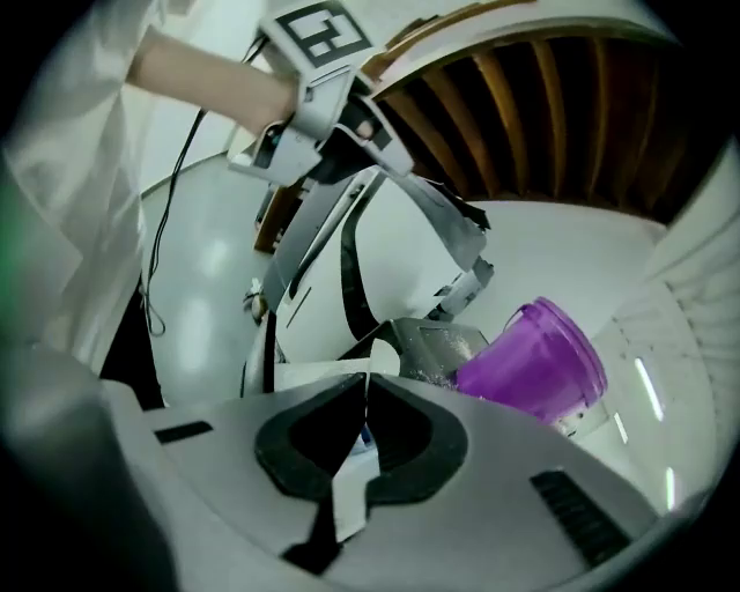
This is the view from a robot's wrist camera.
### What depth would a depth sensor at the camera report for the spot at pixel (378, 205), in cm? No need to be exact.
45 centimetres

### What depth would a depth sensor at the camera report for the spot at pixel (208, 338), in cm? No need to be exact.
68 centimetres

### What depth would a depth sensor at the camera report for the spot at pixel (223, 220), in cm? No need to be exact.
131 centimetres

